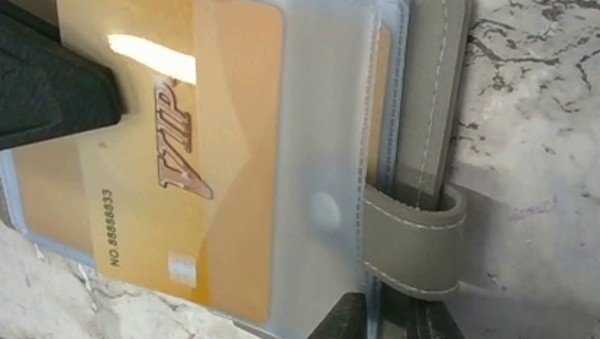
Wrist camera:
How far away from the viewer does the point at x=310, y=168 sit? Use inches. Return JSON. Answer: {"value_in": 5.8}
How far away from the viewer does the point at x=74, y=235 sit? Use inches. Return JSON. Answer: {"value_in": 7.9}
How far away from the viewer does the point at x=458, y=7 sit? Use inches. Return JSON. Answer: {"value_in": 4.7}
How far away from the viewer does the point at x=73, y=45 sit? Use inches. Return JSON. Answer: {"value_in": 6.6}
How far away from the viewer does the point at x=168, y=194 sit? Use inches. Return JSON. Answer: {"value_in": 6.8}
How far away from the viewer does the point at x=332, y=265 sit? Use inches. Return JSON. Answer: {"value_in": 6.0}
